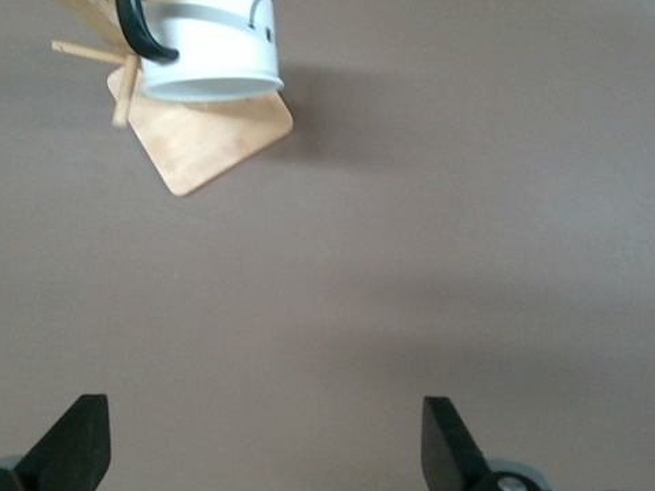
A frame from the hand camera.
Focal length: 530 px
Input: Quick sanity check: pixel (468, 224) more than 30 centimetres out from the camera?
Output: yes
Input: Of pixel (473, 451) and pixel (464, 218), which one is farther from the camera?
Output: pixel (464, 218)
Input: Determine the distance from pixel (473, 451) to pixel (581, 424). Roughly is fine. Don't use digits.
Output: fifty-eight centimetres
